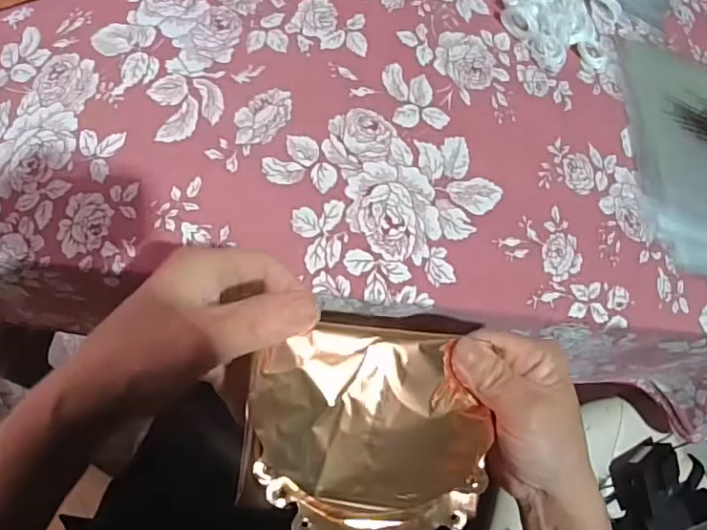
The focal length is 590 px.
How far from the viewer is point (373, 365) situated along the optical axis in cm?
31.0

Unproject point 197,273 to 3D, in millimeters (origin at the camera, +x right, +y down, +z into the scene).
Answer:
(-74, 4, 274)

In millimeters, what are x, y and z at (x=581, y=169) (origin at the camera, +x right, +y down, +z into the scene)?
(180, -74, 430)

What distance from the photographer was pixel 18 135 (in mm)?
356

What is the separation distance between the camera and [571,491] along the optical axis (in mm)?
304

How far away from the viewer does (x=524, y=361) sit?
32.2 centimetres

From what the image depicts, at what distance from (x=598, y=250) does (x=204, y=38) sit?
1.090 feet

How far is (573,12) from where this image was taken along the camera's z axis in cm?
46.7

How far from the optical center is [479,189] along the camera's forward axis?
406 mm

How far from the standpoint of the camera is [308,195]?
0.381m

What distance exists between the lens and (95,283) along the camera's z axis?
0.355m

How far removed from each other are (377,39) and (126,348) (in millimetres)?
313

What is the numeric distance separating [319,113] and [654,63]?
34.8 cm

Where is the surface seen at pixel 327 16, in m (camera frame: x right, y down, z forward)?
(-0.015, -0.197, 0.440)

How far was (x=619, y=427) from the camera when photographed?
710mm
